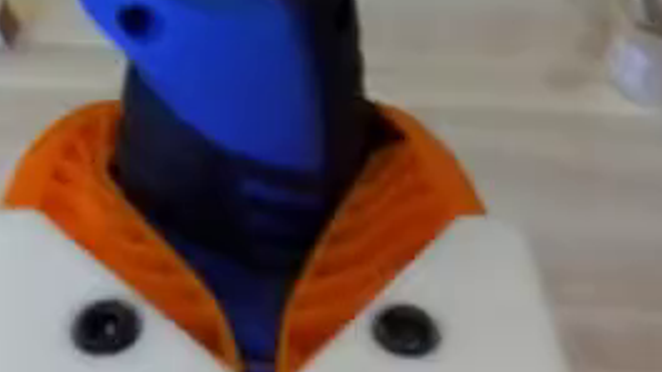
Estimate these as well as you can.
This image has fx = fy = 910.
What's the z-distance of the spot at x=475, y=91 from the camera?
62.1 centimeters
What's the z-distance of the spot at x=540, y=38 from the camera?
64.6 centimeters
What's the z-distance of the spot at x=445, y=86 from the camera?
62.4 centimeters
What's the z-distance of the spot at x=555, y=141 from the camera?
59.7 centimeters
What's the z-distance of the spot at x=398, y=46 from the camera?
64.6 centimeters
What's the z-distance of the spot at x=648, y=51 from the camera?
56.8 centimeters
